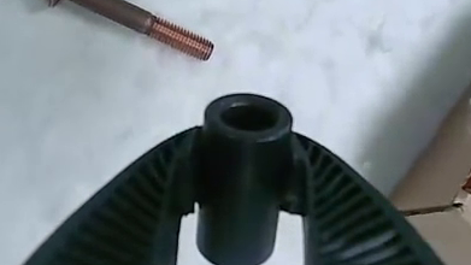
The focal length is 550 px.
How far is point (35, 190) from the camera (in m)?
0.20
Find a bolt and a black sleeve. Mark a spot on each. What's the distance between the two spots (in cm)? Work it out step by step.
Bolt: pixel (122, 9), depth ~ 21.9 cm
Black sleeve: pixel (242, 176), depth ~ 11.8 cm
Offset in the image plane ~ 6.9 cm
Depth offset = 21.9 - 11.8 = 10.1 cm
Total distance = sqrt(offset in the image plane**2 + depth offset**2) = sqrt(6.9**2 + 10.1**2) = 12.2 cm
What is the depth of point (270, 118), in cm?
12.8
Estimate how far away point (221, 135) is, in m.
0.12
